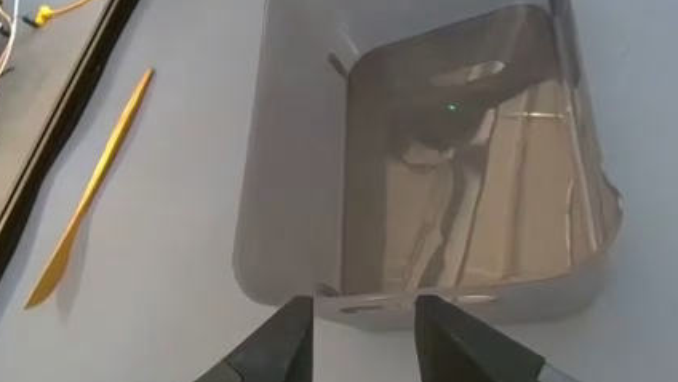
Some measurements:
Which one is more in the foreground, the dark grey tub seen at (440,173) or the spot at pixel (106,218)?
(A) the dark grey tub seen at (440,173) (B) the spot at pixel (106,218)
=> (A) the dark grey tub seen at (440,173)
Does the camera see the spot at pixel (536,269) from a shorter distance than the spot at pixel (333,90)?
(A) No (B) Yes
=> (B) Yes
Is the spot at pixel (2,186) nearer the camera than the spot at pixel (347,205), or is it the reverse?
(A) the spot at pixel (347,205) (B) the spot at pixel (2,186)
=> (A) the spot at pixel (347,205)
